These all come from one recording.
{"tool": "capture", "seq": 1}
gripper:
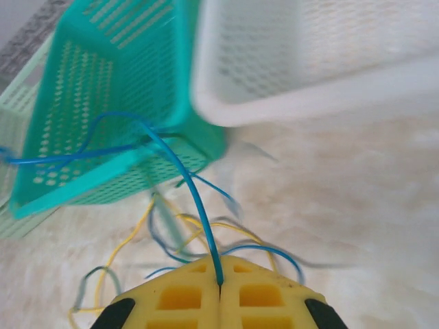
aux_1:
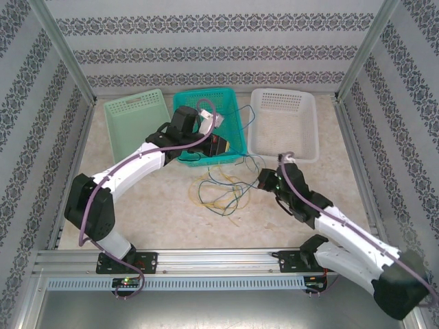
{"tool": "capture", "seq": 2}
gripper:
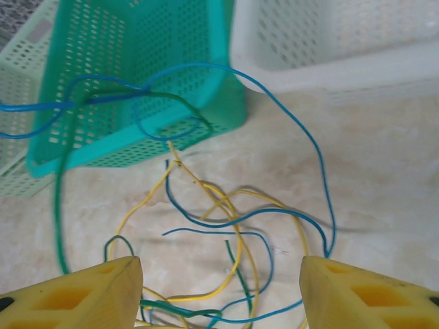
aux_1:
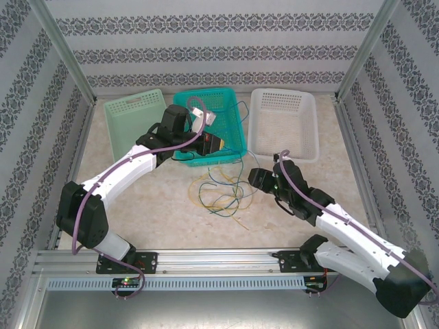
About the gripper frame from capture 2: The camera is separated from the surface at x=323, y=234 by 21.3 cm.
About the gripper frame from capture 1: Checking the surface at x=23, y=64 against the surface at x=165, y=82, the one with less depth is the surface at x=165, y=82.
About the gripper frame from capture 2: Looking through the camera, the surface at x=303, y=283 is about 9.1 cm away.
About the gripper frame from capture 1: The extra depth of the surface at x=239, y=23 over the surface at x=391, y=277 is 4.1 cm.
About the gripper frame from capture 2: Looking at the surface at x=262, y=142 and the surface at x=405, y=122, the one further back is the surface at x=262, y=142.
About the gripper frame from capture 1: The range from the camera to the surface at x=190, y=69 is 19.3 cm.
